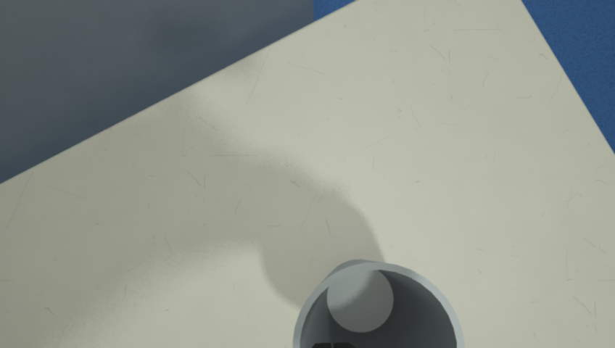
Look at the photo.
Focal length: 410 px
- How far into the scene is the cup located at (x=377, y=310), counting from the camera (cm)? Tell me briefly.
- Depth: 25.6 cm.
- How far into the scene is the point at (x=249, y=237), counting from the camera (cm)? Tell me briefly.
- Depth: 26.8 cm.
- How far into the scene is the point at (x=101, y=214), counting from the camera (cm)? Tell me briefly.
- Depth: 27.5 cm.
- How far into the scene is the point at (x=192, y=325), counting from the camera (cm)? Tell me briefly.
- Depth: 26.5 cm.
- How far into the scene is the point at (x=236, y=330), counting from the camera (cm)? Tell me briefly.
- Depth: 26.3 cm.
